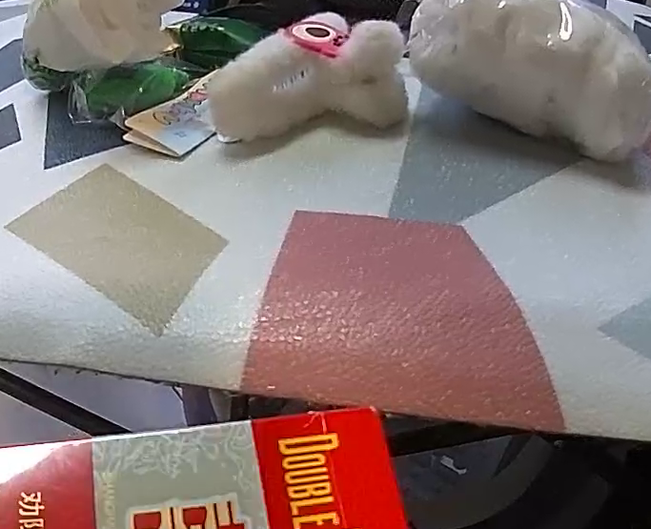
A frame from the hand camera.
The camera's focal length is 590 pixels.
Input: Can you measure the surface at column 297, row 52 to the surface at column 243, row 323? A rough figure will do.
Output: Looks like 12 cm.
Input: In this picture, how far from the camera is the surface at column 500, row 152? A rough figure will do.
Output: 23 cm, roughly.
Input: Could you estimate how far the surface at column 148, row 312 is from the camera? A rough figure will do.
Output: Roughly 16 cm from the viewpoint.
Input: what is distance of the surface at column 243, row 323 to the camera
A rough figure will do.
Output: It's roughly 16 cm from the lens.
Input: Estimate the camera's range to the surface at column 417, row 320. A rough figure will do.
Output: The surface at column 417, row 320 sits about 16 cm away.
Input: Tell me how far into the scene the surface at column 470, row 22 sits, measured from the camera. A rough figure will do.
Output: I'd estimate 21 cm.
